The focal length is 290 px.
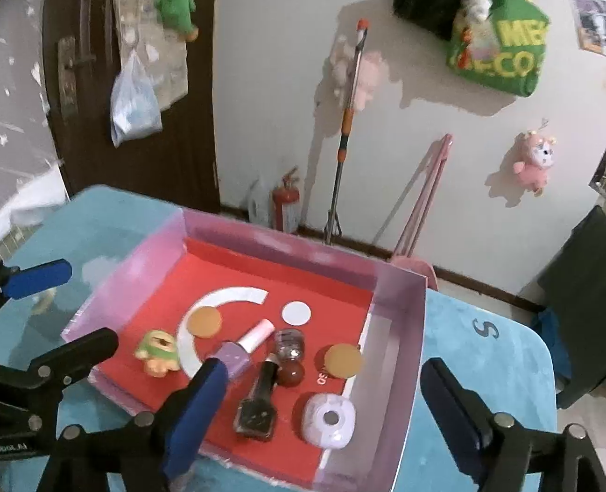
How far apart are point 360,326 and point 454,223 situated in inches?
42.69

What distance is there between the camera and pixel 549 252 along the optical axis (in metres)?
1.010

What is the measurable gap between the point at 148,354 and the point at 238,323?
10.8 centimetres

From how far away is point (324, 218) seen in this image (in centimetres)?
144.1

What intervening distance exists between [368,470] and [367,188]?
46.29 inches

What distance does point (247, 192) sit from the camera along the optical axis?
1.523 metres

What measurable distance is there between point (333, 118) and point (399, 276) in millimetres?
994

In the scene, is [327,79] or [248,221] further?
[248,221]

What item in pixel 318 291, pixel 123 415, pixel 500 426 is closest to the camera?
pixel 500 426

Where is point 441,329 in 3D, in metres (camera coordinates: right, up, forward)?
(0.171, -0.100, 0.312)

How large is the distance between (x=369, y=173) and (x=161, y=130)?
87.0 cm

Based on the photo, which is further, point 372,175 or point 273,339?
point 372,175

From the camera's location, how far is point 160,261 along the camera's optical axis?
1.097 feet

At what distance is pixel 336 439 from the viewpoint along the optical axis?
19.5 centimetres

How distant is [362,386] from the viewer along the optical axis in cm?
25.7

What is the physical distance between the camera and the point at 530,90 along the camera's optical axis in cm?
61.7

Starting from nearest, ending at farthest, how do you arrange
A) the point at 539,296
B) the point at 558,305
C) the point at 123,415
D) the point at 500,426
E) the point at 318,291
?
1. the point at 500,426
2. the point at 123,415
3. the point at 318,291
4. the point at 558,305
5. the point at 539,296

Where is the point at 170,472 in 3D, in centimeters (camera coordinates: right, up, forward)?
(-3.8, -5.9, 5.3)

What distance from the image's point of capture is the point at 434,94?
88.7 centimetres

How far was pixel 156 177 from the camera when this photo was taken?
1.081 metres

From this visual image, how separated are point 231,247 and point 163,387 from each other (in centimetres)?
18.8

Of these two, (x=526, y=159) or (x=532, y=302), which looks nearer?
(x=526, y=159)

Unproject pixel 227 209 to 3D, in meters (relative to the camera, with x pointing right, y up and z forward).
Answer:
(-0.450, 0.221, 1.655)
